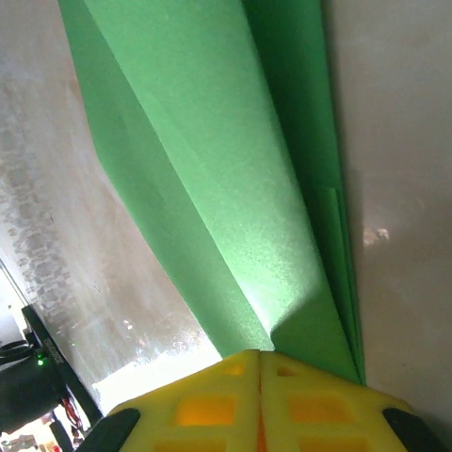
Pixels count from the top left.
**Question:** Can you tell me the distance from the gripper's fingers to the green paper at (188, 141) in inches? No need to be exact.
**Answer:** 2 in.

